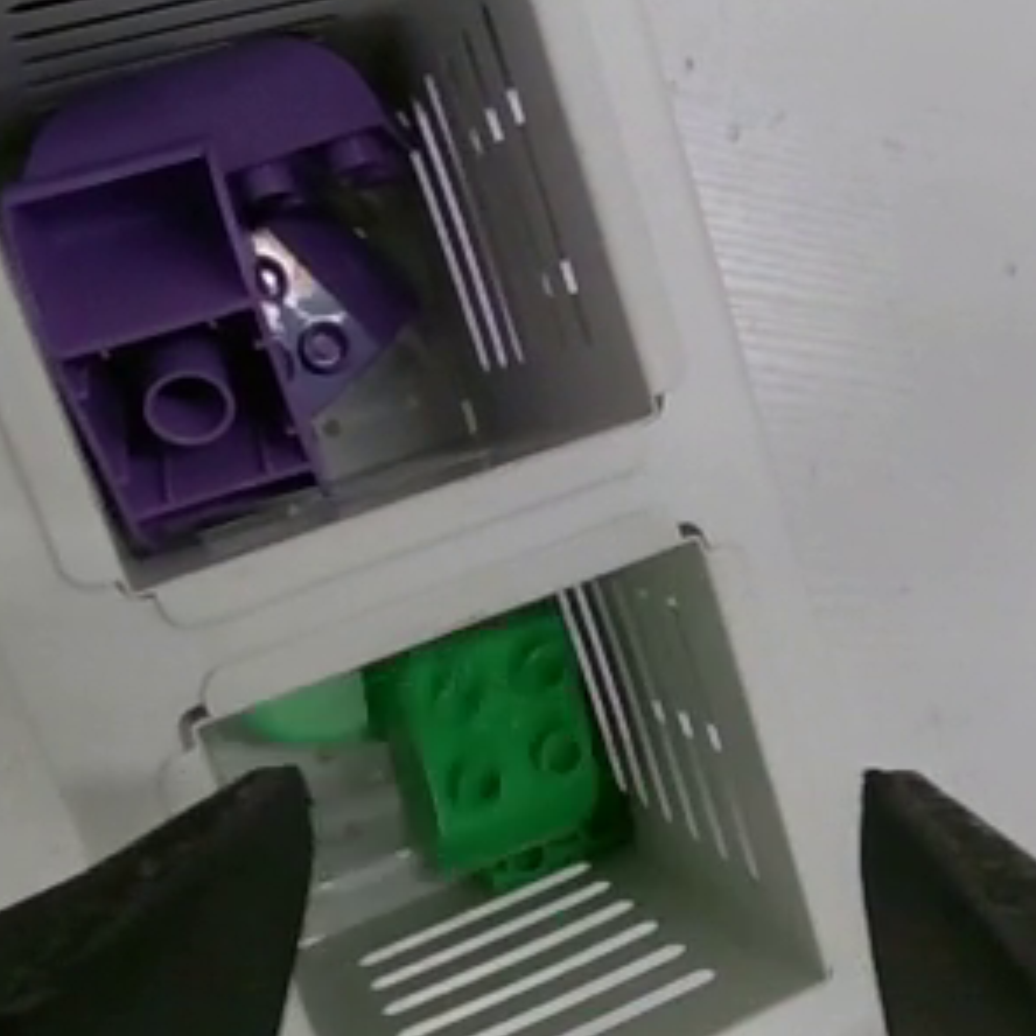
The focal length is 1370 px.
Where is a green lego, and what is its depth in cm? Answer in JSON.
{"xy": [484, 719], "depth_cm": 26.2}
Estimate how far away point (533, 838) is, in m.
0.273
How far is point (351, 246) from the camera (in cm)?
25.6
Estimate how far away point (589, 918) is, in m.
0.259
